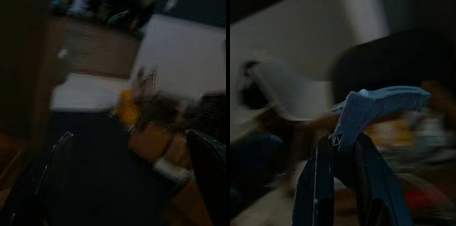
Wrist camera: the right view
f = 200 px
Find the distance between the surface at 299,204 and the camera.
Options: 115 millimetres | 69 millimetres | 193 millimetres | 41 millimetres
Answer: 69 millimetres
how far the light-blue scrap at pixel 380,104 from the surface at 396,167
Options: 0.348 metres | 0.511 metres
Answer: 0.348 metres
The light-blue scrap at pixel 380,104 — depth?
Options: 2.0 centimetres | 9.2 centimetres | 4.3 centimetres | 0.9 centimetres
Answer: 9.2 centimetres
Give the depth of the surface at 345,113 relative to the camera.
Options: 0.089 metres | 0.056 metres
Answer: 0.089 metres
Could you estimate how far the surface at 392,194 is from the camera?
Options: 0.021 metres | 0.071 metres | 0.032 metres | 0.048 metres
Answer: 0.071 metres
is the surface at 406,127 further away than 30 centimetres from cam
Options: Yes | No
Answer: Yes
